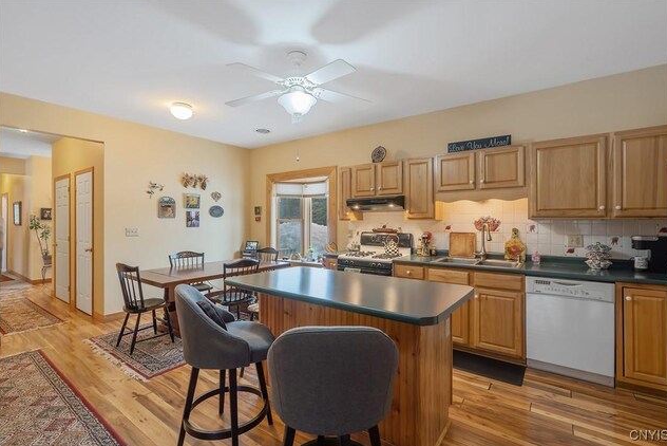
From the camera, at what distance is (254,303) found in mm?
3553

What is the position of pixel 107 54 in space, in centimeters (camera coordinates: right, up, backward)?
(-186, 138, -261)

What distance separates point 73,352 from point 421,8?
14.7ft

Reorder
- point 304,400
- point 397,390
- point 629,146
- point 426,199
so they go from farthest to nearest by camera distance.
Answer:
point 426,199, point 629,146, point 397,390, point 304,400

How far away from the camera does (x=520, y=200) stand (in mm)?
3423

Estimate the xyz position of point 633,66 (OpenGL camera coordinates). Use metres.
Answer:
(2.65, 1.38, -2.79)

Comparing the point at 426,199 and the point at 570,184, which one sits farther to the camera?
the point at 426,199

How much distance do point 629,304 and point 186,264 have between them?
4977mm

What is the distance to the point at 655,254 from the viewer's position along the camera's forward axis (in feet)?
8.83

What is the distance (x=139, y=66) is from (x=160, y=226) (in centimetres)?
263

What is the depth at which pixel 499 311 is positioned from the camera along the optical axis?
301cm

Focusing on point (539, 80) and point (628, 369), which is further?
point (539, 80)

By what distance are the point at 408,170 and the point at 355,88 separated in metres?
1.20

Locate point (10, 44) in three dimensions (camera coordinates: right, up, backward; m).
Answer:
(-2.51, 1.38, -2.47)

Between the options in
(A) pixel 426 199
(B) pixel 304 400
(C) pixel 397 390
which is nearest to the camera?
(B) pixel 304 400

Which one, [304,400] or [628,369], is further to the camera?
[628,369]

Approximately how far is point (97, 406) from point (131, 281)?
171 cm

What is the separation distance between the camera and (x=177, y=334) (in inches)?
149

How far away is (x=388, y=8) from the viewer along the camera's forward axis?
2.07 meters

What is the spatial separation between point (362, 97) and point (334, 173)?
1.53 metres

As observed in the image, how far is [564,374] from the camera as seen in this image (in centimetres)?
278

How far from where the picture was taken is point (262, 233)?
19.5 ft

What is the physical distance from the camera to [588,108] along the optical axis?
307 cm
